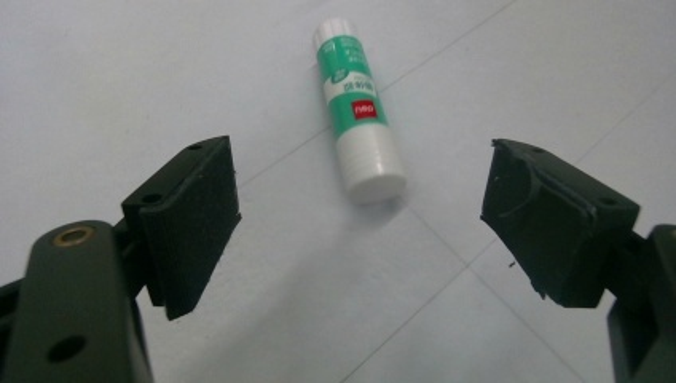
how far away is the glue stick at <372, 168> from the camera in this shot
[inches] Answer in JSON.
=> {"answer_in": 5.4}
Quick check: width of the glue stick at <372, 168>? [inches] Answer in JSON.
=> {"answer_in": 0.9}
